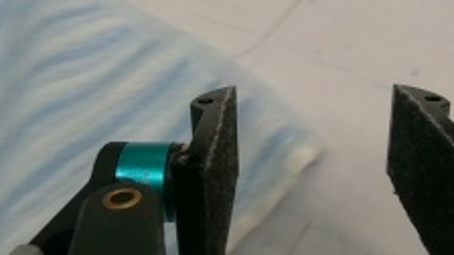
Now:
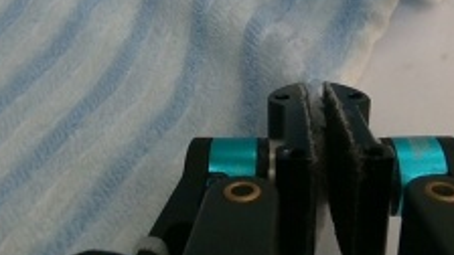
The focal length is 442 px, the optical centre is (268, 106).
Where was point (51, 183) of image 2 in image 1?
hidden
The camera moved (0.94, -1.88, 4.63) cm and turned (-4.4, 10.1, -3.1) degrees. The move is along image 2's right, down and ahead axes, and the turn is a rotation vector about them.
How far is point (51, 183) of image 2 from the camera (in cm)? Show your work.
Match in image 1: hidden, so can't triangulate
Estimated depth: about 9.1 cm
